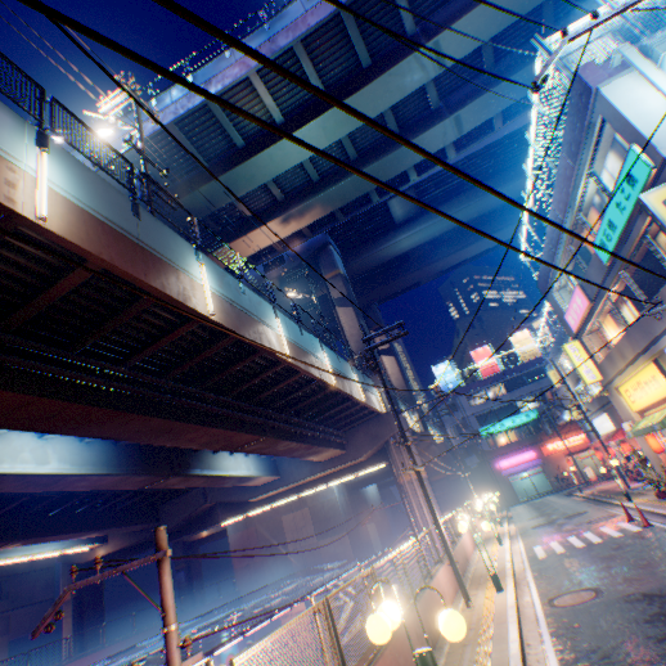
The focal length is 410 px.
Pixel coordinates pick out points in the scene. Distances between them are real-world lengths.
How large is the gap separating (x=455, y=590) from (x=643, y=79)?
16.9 metres

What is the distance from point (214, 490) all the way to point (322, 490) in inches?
447

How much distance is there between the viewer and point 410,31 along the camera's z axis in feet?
70.4

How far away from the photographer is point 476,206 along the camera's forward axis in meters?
36.9

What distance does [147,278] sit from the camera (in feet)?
31.5

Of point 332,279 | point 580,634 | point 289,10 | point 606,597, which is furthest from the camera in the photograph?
point 332,279

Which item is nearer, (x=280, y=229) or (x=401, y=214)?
(x=280, y=229)

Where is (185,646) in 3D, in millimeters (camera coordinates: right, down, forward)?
(-2319, 4900, 6455)

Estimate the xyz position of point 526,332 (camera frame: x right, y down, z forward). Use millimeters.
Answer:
(27769, -143, 60496)

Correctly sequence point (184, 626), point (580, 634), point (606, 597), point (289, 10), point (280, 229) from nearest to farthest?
point (580, 634)
point (606, 597)
point (289, 10)
point (184, 626)
point (280, 229)

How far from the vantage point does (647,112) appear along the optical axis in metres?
11.2

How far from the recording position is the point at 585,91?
1240 cm

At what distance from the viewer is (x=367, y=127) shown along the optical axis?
26.3 m

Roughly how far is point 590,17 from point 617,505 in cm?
2532

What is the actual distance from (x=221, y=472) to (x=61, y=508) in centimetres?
1060

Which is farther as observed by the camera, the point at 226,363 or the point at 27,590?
the point at 27,590

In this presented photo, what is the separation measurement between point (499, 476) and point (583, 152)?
49.1 meters

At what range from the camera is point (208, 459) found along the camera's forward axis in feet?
77.0

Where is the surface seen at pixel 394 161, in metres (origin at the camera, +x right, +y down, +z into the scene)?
(4.02, -11.48, 27.43)

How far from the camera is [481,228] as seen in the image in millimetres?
42554

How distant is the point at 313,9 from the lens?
20289mm

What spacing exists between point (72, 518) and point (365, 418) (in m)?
20.3

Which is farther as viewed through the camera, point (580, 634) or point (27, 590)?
point (27, 590)
